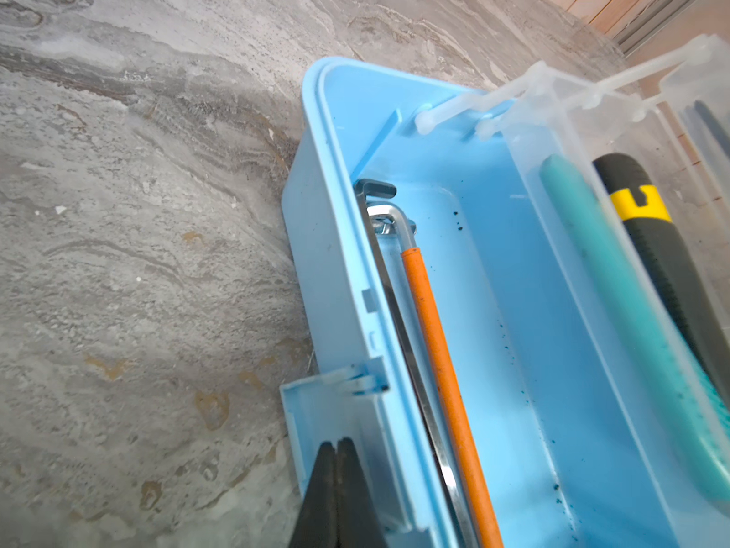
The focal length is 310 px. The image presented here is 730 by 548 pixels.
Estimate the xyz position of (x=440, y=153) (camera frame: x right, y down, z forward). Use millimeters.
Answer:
(43, -67, 190)

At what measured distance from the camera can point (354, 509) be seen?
65 mm

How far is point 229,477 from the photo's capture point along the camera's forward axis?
120mm

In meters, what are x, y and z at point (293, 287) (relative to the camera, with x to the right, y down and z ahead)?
(-0.039, 0.007, 0.161)

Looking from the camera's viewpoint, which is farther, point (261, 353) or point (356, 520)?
point (261, 353)

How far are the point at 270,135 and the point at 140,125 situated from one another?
0.07m

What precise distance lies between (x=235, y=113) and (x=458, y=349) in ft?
0.61

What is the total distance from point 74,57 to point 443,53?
300 mm

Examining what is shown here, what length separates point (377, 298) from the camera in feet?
0.30

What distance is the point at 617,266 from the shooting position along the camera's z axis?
0.12m

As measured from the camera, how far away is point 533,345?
0.20 m

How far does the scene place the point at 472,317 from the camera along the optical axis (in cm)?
20.3

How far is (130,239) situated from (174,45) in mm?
119

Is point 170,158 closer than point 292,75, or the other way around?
point 170,158

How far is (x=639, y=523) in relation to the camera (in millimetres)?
156

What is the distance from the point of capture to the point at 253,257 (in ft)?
0.51

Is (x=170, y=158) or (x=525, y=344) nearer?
(x=170, y=158)
